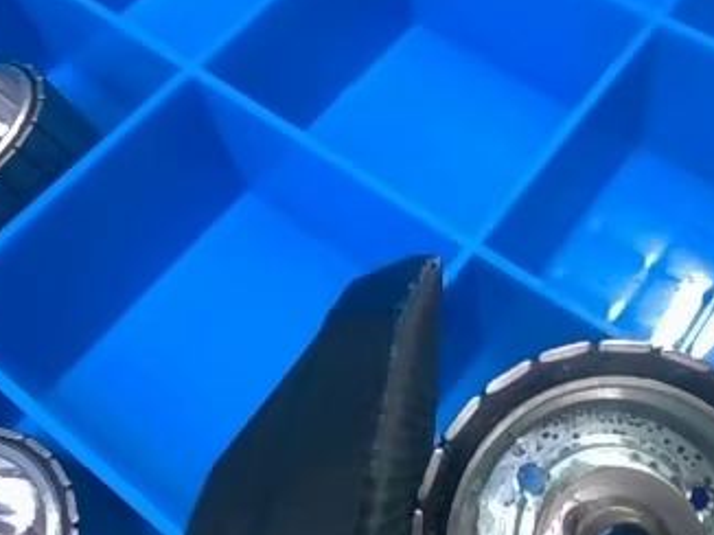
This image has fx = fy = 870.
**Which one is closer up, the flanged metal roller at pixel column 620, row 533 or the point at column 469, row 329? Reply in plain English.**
That's the flanged metal roller at pixel column 620, row 533.

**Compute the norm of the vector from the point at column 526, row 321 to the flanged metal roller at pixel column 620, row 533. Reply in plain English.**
Best guess: 4.4 cm.

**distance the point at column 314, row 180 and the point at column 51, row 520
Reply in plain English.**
About 6.1 cm, straight-line.

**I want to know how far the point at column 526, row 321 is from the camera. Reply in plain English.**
Close to 12.3 cm.

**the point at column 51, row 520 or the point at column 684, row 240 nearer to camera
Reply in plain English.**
Looks like the point at column 51, row 520.

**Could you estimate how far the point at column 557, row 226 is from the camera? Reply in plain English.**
Its depth is about 14.8 cm.

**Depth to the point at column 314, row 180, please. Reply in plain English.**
The camera is 14.2 cm from the point at column 314, row 180.

